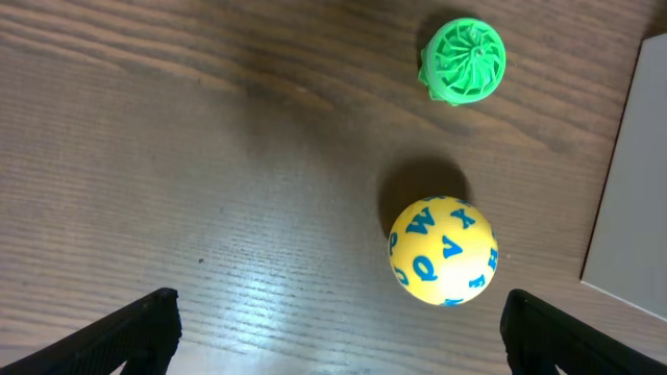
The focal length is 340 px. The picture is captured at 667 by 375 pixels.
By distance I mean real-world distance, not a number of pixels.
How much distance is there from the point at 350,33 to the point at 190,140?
0.128m

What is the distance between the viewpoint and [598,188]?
0.255 metres

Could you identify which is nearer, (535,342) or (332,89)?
(535,342)

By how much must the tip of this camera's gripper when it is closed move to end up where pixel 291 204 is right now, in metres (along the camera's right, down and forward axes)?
(-0.030, -0.023, 0.137)

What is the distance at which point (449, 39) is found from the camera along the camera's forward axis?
0.207m

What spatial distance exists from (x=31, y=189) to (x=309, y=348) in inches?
8.34

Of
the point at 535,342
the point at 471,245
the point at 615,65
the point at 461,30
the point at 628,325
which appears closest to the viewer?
the point at 535,342

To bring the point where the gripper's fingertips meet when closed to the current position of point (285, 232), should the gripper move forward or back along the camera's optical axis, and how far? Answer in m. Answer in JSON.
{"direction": "forward", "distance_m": 0.138}

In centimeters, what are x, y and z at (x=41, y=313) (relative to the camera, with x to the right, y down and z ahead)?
(-19.6, 8.3, 22.2)

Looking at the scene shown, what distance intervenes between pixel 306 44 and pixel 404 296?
0.621ft

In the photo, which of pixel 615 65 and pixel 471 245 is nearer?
pixel 471 245

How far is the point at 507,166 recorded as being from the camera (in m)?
0.246

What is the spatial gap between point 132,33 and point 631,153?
34.7 centimetres

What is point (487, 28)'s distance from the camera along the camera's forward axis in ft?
0.688

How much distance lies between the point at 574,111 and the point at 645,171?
5.9 centimetres

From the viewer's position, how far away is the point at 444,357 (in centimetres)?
25.5

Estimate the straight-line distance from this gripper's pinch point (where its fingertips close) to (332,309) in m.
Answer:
0.157

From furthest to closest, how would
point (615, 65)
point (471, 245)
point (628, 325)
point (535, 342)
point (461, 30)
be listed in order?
point (628, 325), point (615, 65), point (461, 30), point (471, 245), point (535, 342)

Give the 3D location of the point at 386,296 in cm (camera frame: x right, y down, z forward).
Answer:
(3.6, 7.9, 24.6)

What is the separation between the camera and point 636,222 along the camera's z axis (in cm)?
22.4

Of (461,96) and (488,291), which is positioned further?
(488,291)

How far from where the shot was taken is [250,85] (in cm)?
22.2

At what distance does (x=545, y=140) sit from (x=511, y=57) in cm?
6.5

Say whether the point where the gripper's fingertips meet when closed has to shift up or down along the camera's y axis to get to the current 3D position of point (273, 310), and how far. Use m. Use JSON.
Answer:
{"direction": "down", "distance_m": 0.053}

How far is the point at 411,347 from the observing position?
0.825ft

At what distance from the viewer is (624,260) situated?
0.744 feet

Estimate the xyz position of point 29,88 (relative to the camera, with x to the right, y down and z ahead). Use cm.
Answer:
(-19.1, -6.3, 20.9)
